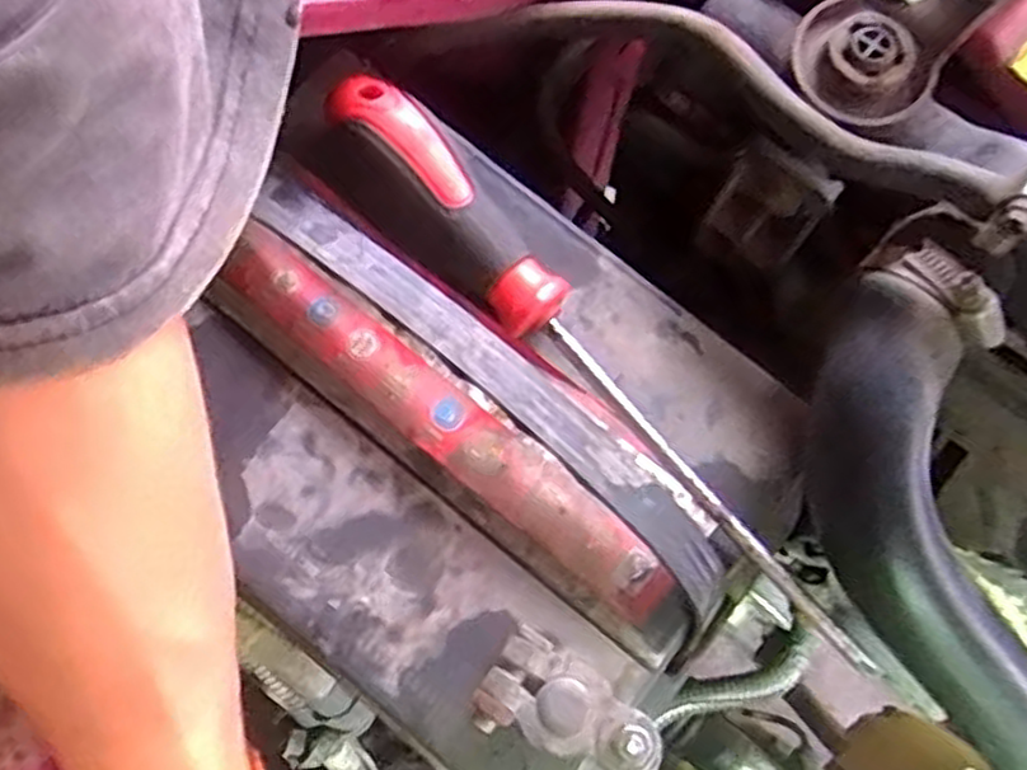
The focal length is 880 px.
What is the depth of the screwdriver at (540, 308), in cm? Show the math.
Edges: (368, 76), (859, 669)
Physical size parallel to the image plane: about 24.5 cm
Size in the image = sqrt((859 - 368)^2 + (669 - 76)^2) = 770 px
Distance = focal length * physical size / size in the image = 880 * 24.5 / 770 = 28.0 cm
